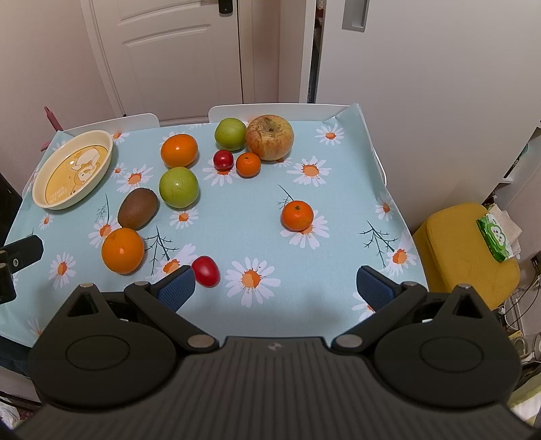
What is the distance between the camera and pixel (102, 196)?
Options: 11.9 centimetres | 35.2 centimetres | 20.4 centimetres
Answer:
35.2 centimetres
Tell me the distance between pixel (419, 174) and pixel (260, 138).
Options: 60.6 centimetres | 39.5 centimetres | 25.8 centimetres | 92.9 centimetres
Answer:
60.6 centimetres
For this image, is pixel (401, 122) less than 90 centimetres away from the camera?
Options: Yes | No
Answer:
Yes
